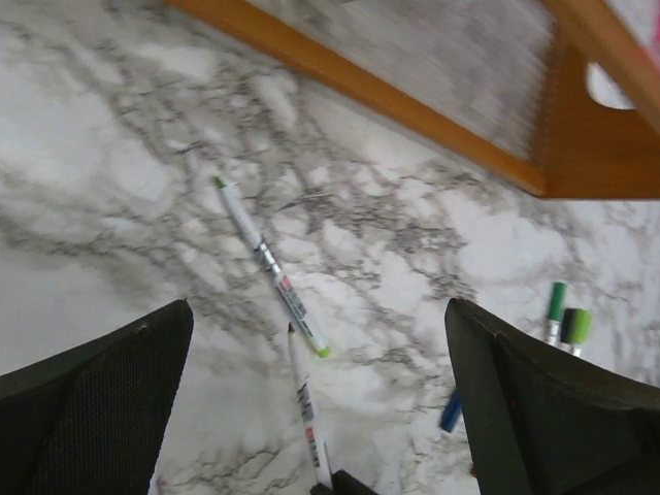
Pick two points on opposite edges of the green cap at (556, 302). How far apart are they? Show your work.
True span ≈ 4.3 cm
Edges: (554, 320), (560, 281)
Span in the image = sqrt((560 - 554)^2 + (320 - 281)^2) = 39 px
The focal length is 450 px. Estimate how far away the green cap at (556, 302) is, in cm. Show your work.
Distance from the camera = focal length * true span / span in the image = 450 * 4.3 / 39 = 49.6 cm
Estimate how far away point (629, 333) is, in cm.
63.9
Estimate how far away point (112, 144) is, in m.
0.216
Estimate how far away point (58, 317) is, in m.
0.209
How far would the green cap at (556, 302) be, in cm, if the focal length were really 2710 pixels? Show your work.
Distance from the camera = focal length * true span / span in the image = 2710 * 4.3 / 39 = 298.8 cm
